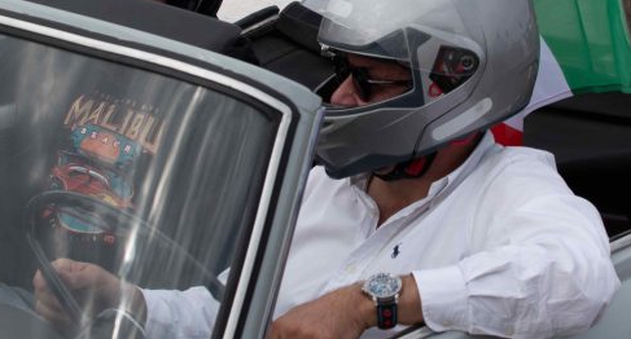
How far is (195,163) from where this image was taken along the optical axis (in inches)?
83.7

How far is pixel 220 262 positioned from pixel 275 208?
108 millimetres

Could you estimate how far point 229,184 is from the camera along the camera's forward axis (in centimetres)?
210

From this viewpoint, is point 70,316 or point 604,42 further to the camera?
point 604,42

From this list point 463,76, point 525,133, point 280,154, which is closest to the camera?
point 280,154

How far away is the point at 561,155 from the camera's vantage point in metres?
3.20

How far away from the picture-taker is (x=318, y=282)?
108 inches

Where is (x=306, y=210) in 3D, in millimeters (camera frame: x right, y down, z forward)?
(-18, 80, 2854)

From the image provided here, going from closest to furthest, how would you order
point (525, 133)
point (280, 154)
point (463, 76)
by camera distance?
point (280, 154) < point (463, 76) < point (525, 133)

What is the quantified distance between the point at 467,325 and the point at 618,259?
1.34 ft

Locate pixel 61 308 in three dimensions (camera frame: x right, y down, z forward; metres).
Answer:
(-0.37, 0.20, 2.15)

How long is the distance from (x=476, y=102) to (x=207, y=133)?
67cm

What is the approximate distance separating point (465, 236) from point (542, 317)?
35cm

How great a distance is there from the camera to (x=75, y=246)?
2201mm

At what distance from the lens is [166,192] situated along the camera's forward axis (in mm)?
2138

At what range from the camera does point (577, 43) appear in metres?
3.11

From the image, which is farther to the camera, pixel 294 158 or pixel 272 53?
pixel 272 53

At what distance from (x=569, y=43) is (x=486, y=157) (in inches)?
19.8

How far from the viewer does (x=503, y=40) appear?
2678mm

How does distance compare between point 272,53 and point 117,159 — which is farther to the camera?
point 272,53

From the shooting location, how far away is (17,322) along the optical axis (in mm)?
2172

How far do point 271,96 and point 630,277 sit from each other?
0.83 metres

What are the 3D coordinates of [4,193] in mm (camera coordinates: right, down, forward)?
(-482, 37, 2278)
